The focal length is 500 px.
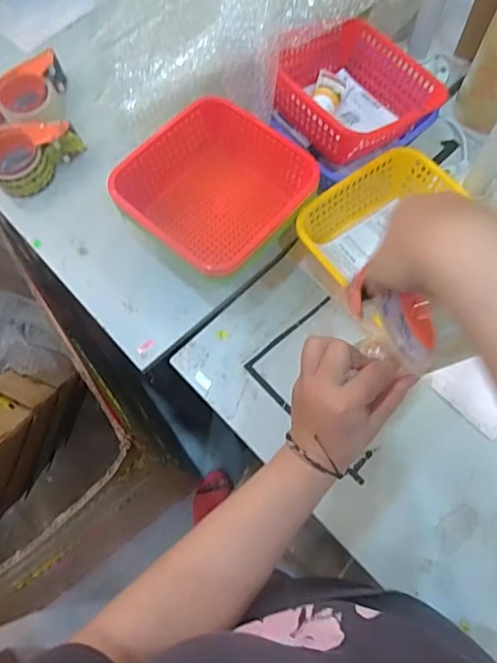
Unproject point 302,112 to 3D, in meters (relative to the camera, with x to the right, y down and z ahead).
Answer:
(0.076, -0.309, 0.683)

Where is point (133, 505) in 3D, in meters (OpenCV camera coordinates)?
(-0.287, 0.430, 1.290)

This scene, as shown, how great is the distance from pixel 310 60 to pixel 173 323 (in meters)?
0.481

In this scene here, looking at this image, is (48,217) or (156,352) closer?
(156,352)

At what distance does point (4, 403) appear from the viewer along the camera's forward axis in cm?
87.4

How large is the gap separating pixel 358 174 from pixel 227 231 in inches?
8.03

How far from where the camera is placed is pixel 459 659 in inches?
13.52

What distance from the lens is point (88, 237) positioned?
772mm

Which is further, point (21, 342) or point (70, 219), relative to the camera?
point (21, 342)

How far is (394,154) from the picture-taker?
703 millimetres

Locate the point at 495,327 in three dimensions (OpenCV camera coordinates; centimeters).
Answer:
(12.9, -0.2, 25.8)

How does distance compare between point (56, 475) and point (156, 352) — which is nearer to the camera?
point (156, 352)

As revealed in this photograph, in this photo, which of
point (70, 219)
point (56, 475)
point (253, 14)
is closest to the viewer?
point (253, 14)

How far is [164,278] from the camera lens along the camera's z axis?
730mm

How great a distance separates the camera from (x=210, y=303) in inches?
28.25

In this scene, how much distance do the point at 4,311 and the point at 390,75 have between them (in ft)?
3.049

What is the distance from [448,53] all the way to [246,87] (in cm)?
44.4

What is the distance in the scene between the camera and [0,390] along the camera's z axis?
0.891m

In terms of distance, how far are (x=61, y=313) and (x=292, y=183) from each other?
452 millimetres

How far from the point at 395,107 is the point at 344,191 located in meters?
0.227

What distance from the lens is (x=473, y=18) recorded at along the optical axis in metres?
0.799

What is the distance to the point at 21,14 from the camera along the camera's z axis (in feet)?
3.288

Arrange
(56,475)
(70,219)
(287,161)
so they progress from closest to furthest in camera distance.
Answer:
(287,161)
(70,219)
(56,475)
